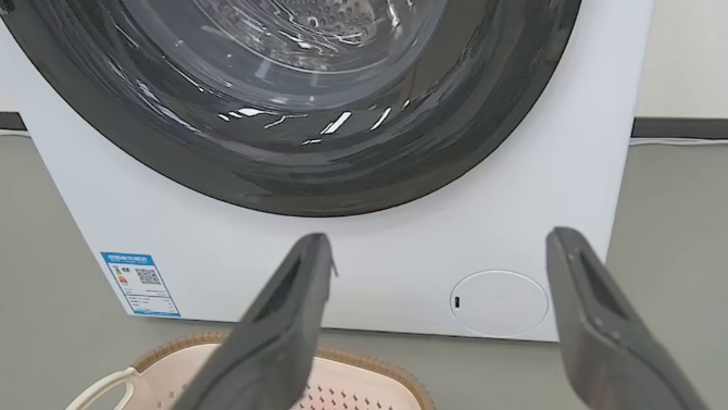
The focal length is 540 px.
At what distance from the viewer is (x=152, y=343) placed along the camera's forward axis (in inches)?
28.82

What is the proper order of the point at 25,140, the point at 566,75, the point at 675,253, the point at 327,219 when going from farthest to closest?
the point at 25,140
the point at 675,253
the point at 327,219
the point at 566,75

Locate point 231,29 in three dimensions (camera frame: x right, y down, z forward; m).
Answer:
(-0.118, -0.158, 0.486)

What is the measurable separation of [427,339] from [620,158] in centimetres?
33.3

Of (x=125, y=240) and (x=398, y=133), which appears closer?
(x=398, y=133)

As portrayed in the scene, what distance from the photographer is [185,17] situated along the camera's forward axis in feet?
1.580

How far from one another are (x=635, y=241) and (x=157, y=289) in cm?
64.0

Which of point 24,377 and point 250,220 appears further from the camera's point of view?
point 24,377

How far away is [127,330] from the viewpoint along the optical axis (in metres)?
0.758

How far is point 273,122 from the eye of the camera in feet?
1.604

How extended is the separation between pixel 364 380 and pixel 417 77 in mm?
272

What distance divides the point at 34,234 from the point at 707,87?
1.192m

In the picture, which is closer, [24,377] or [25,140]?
[24,377]

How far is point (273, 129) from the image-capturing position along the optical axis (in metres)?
0.490

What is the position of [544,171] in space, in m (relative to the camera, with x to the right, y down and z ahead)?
(0.163, -0.029, 0.464)

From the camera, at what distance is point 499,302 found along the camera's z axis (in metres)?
0.584

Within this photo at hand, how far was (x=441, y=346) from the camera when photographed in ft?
2.137

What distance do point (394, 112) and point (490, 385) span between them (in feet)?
1.110

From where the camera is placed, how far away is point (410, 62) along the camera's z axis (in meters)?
0.430

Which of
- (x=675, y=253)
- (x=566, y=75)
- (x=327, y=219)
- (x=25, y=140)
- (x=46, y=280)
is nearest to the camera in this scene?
(x=566, y=75)

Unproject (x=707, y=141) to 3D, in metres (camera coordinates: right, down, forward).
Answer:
(0.620, -0.110, 0.888)

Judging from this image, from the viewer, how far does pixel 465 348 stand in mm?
643

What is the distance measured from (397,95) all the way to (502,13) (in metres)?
0.113
